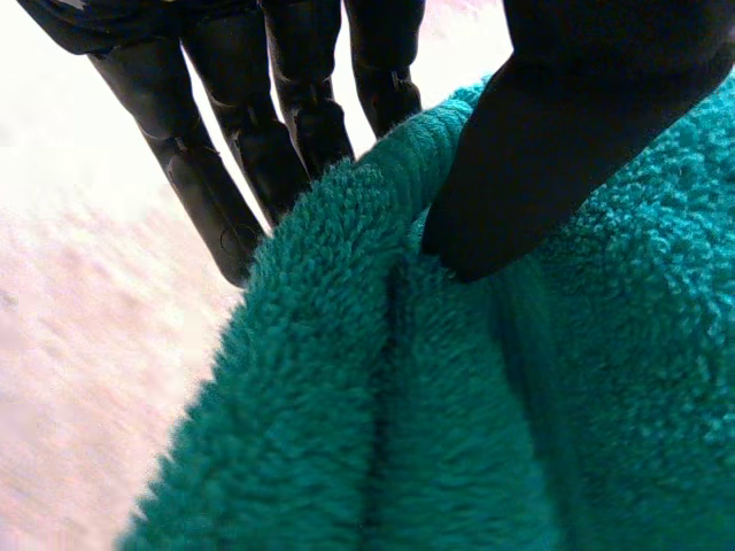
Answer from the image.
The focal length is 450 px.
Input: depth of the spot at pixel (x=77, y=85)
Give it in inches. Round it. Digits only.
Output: 25
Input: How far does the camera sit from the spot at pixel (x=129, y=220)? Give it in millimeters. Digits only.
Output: 634
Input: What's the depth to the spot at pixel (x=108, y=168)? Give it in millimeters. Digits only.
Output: 635
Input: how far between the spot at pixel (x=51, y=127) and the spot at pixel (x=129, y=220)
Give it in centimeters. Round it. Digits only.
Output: 15
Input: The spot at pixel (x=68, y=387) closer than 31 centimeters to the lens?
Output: nope
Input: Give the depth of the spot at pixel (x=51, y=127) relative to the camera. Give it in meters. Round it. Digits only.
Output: 0.60
